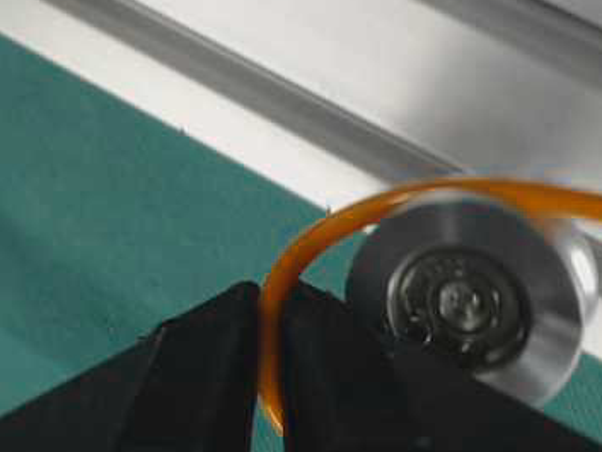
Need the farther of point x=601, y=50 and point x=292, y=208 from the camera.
point x=292, y=208

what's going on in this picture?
a close-up of an orange band or cord looped over a round metal post with a bolt in it, with dark gripper-like parts at the bottom, a green surface and silver metal bars behind.

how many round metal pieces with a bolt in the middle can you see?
there's just one.

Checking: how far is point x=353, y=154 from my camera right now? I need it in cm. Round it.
19

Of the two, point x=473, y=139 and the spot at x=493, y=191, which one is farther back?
point x=473, y=139

